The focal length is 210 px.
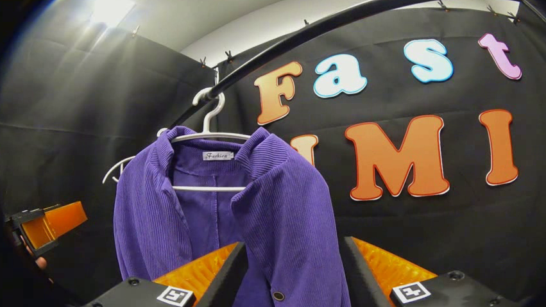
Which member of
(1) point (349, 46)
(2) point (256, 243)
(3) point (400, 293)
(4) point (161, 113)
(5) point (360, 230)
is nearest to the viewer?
(3) point (400, 293)

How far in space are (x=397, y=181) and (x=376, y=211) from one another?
148 millimetres

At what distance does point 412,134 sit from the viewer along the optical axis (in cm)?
62.0

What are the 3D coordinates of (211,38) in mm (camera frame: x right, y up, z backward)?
(-830, 1661, -2191)

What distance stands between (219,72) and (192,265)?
1.51 m

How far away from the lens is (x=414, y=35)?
0.62m

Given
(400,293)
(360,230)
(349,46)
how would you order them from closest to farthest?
1. (400,293)
2. (360,230)
3. (349,46)

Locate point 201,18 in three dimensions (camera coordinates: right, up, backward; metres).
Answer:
(-0.895, 1.797, -1.847)

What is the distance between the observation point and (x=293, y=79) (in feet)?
3.23

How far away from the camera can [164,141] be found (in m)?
0.31

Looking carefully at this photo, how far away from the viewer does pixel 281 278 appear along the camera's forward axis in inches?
11.12

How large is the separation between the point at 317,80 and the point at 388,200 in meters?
0.67

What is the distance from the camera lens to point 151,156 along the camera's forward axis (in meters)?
0.32

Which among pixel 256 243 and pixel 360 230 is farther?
pixel 360 230

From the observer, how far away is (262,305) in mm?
294

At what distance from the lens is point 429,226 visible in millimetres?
528

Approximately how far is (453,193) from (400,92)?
480mm

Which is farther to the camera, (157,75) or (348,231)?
(157,75)

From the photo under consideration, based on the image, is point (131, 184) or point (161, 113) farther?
point (161, 113)

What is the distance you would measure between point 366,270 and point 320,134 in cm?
79.4

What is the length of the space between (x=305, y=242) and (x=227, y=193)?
0.16 metres

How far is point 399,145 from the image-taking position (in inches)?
25.46

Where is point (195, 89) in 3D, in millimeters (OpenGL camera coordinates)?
(-500, 458, -1191)
